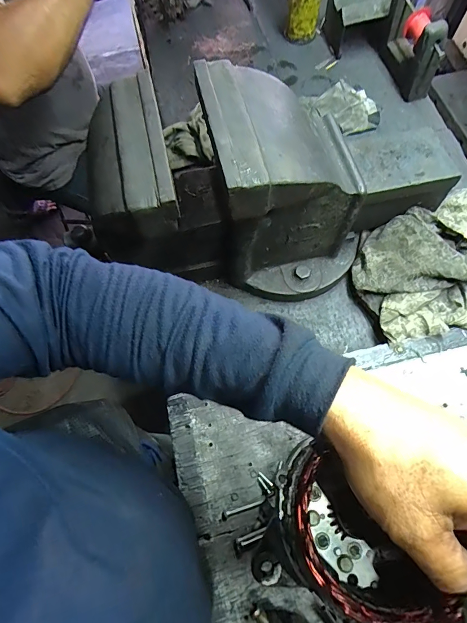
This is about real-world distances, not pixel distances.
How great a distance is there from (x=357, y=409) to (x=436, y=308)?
1.436 feet

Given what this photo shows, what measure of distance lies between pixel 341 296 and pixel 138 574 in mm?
480

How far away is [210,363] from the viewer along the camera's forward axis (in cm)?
23.5

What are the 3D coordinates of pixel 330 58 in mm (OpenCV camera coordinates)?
(225, -585, 815)

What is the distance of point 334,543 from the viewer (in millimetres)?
295

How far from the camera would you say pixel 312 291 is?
22.42 inches

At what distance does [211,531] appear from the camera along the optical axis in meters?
0.450

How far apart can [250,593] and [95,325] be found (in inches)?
15.45

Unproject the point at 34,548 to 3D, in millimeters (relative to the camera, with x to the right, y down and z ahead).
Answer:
(-124, 148, 218)

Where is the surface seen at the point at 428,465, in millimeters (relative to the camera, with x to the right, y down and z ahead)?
(100, 79, 178)

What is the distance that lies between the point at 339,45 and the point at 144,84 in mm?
625

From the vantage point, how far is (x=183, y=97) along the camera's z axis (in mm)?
816

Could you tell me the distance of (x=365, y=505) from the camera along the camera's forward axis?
0.196 meters

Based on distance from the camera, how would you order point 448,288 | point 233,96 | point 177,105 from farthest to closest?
point 177,105 → point 448,288 → point 233,96

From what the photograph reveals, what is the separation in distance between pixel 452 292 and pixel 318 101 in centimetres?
48.9

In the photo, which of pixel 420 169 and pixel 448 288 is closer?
pixel 420 169

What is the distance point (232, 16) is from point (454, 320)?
91.7cm

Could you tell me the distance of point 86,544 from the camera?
0.799ft

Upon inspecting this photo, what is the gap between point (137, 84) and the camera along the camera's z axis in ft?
1.380

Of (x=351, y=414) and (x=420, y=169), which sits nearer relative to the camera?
(x=351, y=414)

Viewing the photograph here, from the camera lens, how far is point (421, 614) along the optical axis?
0.726 ft

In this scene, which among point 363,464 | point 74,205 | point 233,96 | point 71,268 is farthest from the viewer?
point 74,205

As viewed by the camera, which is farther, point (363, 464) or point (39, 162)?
point (39, 162)
